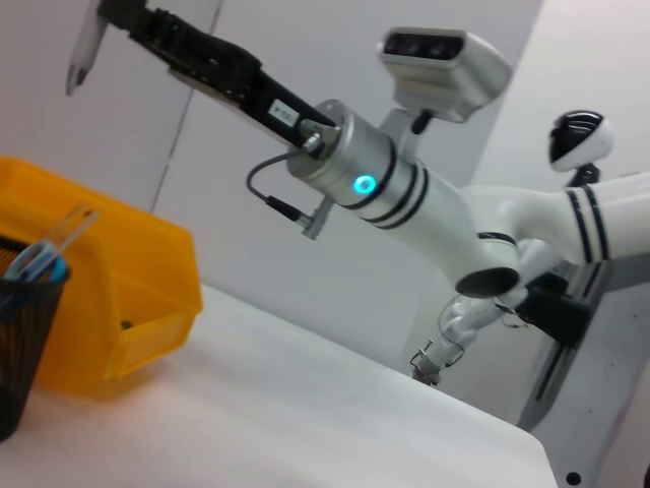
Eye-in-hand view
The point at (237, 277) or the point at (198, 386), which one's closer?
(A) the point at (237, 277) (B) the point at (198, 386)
(B) the point at (198, 386)
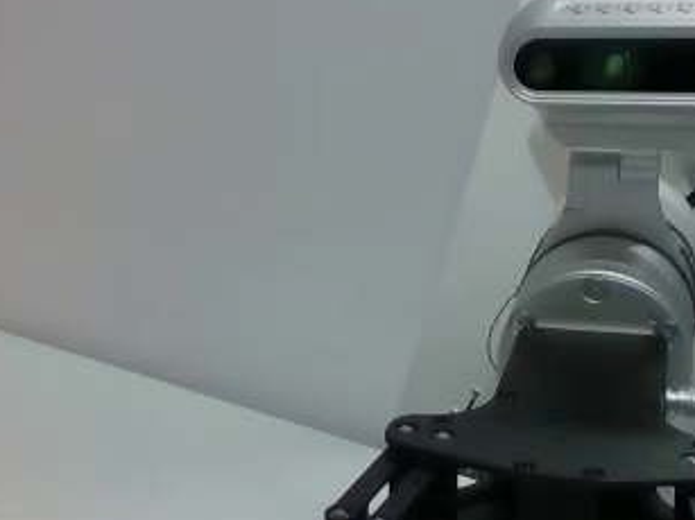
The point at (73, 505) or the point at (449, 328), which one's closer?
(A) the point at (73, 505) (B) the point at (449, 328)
(A) the point at (73, 505)
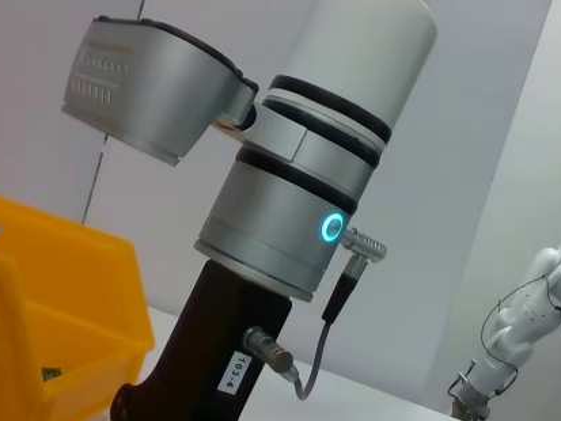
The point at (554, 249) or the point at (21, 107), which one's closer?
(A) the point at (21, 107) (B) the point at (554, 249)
(A) the point at (21, 107)
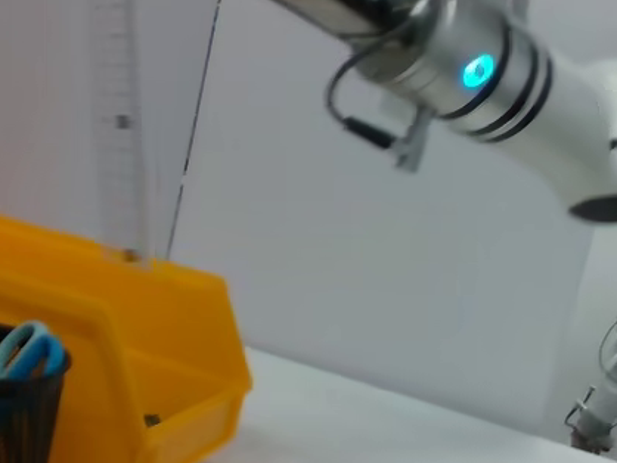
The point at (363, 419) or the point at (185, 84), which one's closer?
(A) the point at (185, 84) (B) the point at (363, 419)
(B) the point at (363, 419)
